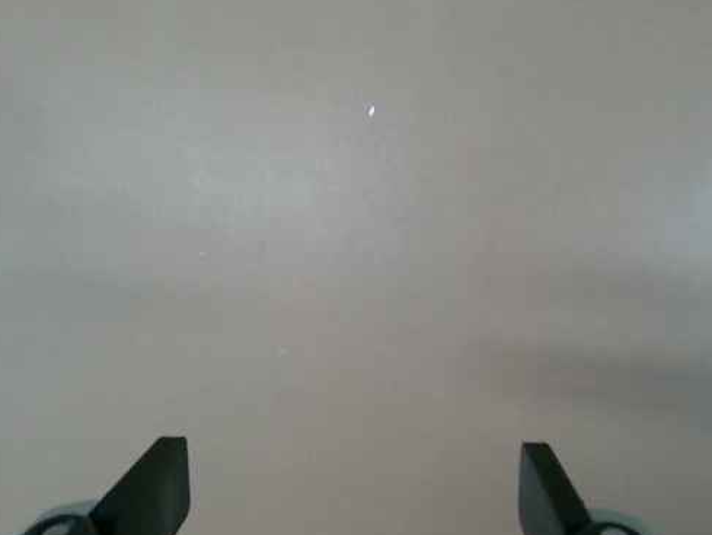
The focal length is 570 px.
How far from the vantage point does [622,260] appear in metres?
0.477

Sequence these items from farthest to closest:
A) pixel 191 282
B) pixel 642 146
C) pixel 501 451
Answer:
1. pixel 191 282
2. pixel 501 451
3. pixel 642 146

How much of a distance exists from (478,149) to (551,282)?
0.439 ft

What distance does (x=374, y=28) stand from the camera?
0.500 metres

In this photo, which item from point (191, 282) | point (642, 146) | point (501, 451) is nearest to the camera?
point (642, 146)

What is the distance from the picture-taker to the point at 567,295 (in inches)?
19.20

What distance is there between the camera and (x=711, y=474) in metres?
0.477

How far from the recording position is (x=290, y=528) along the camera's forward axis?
0.548 meters

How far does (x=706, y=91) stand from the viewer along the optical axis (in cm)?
45.5

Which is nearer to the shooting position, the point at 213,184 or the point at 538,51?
the point at 538,51

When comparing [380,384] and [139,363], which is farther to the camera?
[139,363]

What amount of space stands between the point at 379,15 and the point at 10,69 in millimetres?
364

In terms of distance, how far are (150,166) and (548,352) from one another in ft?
1.337

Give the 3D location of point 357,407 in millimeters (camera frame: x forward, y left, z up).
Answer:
(528, -2, -130)

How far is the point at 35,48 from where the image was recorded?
0.558 metres

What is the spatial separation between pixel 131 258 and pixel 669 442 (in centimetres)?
52.4

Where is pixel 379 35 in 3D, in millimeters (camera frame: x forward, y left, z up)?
(500, -21, 207)

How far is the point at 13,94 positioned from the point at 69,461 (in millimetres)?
367

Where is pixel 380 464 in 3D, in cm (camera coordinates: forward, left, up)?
(52.8, -2.4, -18.3)

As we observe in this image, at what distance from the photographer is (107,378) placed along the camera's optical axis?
22.47 inches

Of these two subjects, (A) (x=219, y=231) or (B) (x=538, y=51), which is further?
(A) (x=219, y=231)

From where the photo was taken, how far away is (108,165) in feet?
1.817

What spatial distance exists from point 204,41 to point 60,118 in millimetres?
163
